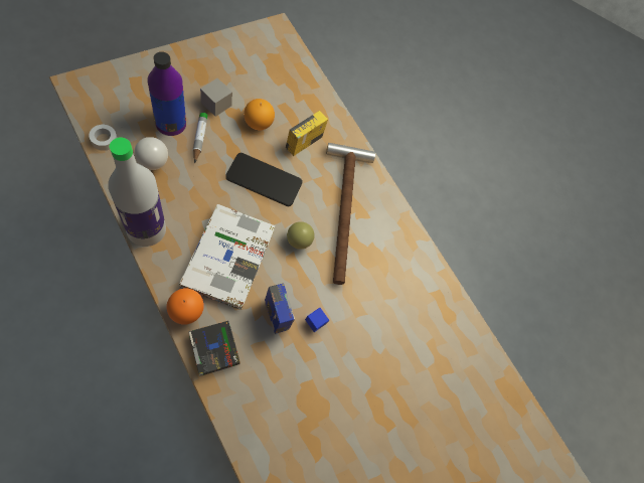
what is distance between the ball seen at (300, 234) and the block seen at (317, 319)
About 6.7 inches
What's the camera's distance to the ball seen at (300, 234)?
About 39.7 inches
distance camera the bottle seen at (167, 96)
About 38.5 inches
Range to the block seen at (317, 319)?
About 38.3 inches
